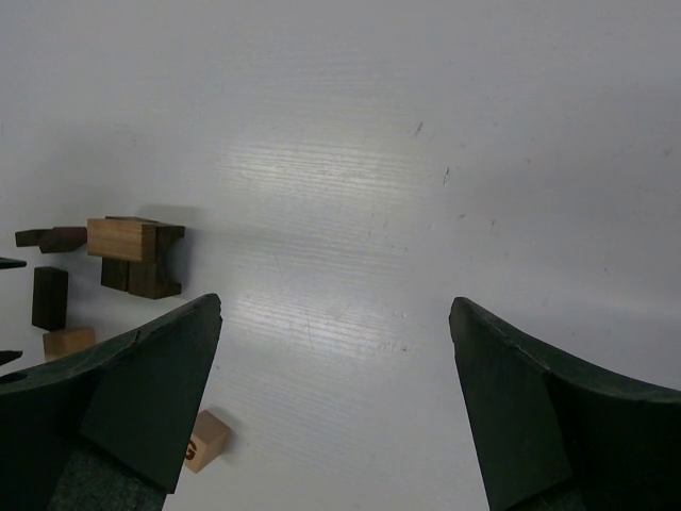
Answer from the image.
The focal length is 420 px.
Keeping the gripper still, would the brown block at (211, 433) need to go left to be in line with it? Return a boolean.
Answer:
False
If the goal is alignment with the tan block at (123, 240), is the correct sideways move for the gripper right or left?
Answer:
Left.
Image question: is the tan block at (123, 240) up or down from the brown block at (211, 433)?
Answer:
Up.
